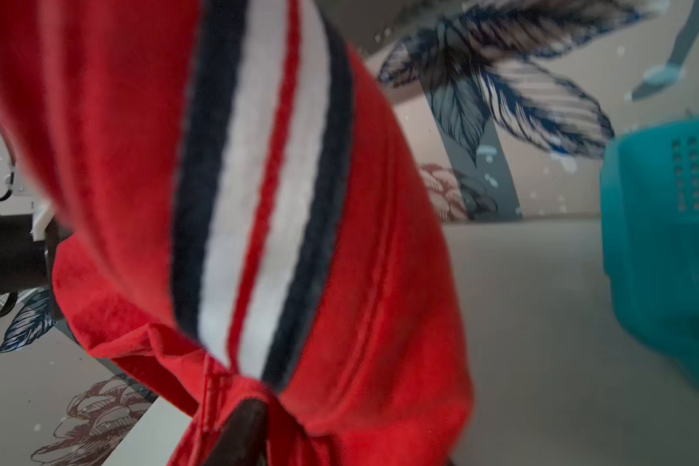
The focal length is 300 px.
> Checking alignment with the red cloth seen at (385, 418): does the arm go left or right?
right
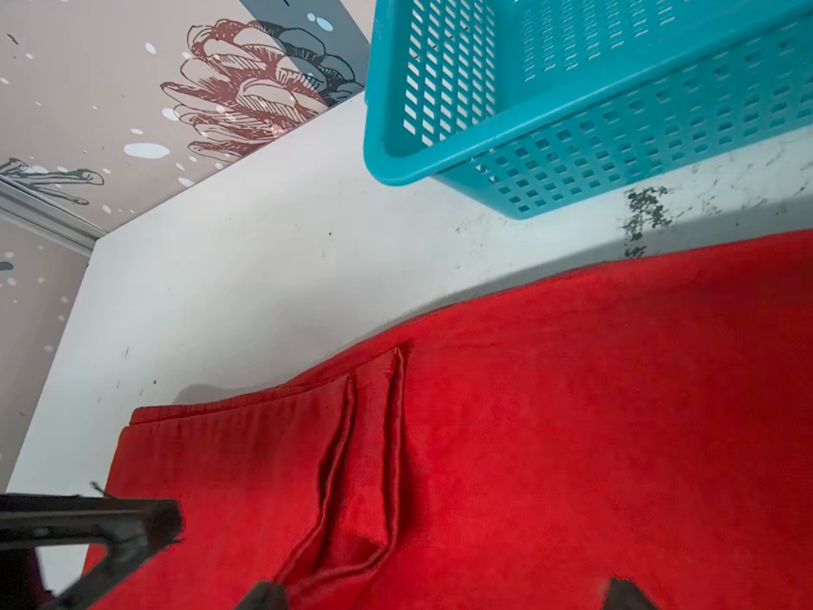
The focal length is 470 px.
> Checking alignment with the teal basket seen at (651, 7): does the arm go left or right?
right
